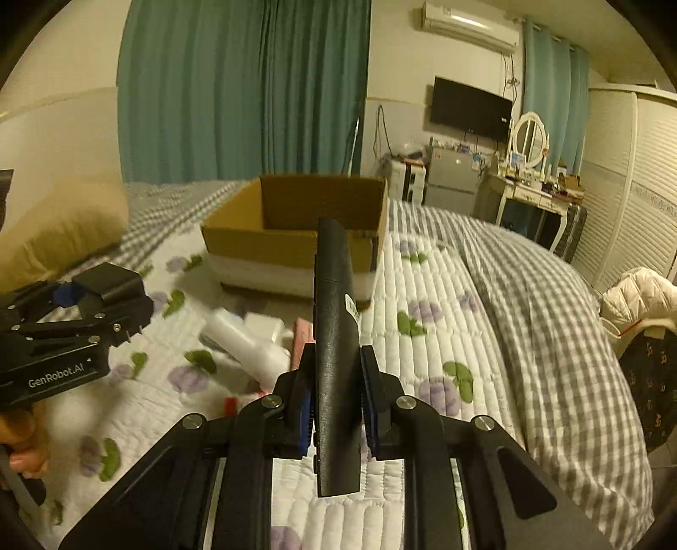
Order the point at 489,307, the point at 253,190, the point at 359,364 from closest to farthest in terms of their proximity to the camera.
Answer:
the point at 359,364
the point at 489,307
the point at 253,190

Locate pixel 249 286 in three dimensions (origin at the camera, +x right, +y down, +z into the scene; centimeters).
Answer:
(-11.4, 0.3, 32.3)

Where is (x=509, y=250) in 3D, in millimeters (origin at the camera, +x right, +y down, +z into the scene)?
(323, -63, 413)

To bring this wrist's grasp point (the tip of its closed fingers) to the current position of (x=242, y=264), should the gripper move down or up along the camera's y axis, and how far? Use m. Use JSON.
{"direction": "up", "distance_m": 0.060}

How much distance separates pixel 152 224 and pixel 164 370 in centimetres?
35.2

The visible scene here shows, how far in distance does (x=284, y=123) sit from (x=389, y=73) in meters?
1.044

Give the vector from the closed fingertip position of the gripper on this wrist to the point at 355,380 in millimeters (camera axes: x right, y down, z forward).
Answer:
(6, 0, -34)

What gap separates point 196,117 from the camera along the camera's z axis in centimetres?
114.2

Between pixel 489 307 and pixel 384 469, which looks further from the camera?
pixel 489 307

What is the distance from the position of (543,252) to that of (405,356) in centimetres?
36.2

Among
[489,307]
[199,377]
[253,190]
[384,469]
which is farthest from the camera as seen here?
[253,190]

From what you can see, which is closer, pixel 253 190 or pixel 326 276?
pixel 326 276

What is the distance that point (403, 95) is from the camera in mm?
1706

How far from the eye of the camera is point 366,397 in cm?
8.1

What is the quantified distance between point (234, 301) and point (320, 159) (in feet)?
7.014

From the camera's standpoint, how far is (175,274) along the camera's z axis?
1.156 feet

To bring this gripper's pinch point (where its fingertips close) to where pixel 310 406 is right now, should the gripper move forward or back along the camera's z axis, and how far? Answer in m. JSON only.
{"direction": "back", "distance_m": 0.049}

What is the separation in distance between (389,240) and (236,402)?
0.360 metres

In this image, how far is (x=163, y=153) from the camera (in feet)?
3.335

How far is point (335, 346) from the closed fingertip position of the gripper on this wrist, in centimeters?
3.1

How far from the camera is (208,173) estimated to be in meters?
1.425

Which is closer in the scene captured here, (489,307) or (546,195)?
(489,307)

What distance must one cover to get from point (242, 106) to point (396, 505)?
7.484 feet

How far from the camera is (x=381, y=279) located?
0.374 meters

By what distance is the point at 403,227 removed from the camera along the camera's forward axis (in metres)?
0.505

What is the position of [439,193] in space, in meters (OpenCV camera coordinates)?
(0.760, -0.675, 1.769)

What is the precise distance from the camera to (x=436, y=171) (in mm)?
1679
